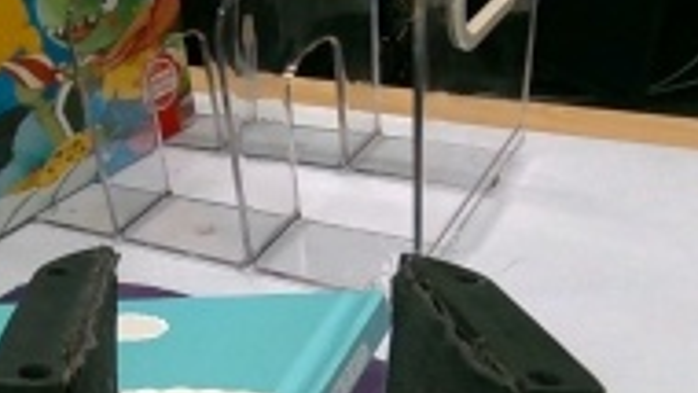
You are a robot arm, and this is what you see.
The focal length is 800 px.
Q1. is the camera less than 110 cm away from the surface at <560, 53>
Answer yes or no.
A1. No.

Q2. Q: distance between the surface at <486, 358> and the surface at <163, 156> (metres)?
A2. Straight line: 0.375 m.

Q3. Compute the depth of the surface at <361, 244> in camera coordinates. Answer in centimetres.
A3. Roughly 37.6 cm from the viewpoint.

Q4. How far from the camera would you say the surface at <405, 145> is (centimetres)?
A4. Roughly 46.2 cm from the viewpoint.

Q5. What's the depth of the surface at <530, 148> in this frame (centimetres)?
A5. I'd say 45.1 cm.

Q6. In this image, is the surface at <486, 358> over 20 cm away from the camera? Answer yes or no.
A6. No.

